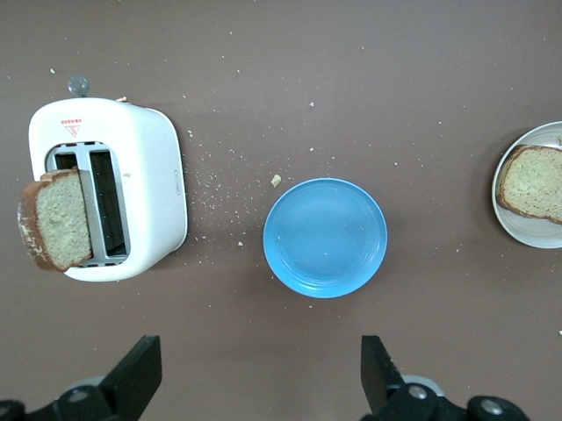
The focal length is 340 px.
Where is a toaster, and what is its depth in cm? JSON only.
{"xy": [121, 145], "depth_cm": 38.7}
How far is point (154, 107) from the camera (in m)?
0.534
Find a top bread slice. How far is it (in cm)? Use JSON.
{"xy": [51, 210], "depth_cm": 35.0}
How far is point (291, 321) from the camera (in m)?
0.594
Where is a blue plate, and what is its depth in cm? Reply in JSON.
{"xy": [325, 230], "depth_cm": 55.7}
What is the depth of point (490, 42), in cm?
51.0
